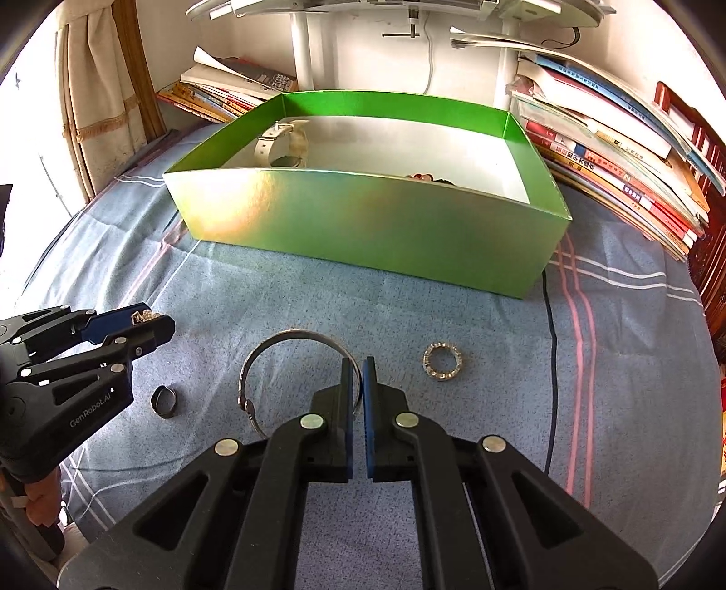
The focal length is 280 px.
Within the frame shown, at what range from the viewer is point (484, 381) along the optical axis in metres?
0.14

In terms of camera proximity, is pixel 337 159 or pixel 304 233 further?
pixel 337 159

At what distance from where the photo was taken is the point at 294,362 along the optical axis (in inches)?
6.04

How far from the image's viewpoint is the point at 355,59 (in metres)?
0.39

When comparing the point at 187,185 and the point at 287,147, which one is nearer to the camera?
the point at 187,185

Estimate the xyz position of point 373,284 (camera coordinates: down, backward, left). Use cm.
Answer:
(-0.7, -18.4, -0.9)

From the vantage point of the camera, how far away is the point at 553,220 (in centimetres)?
11.6

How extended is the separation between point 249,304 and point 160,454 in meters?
0.12

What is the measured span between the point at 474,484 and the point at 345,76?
615mm

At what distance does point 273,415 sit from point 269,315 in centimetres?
6.5

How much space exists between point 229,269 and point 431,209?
5.97 inches

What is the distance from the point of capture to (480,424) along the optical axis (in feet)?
0.41

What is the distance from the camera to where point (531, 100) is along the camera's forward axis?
0.21 metres

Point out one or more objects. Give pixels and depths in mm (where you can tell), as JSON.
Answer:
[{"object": "green box", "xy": [364, 231], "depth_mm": 163}, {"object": "silver bangle", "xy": [290, 334]}]

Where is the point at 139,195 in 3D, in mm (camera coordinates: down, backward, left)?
(-146, -298, 324)

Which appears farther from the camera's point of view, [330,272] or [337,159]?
[337,159]

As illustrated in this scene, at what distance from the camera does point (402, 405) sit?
8.9cm

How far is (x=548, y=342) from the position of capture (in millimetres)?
148
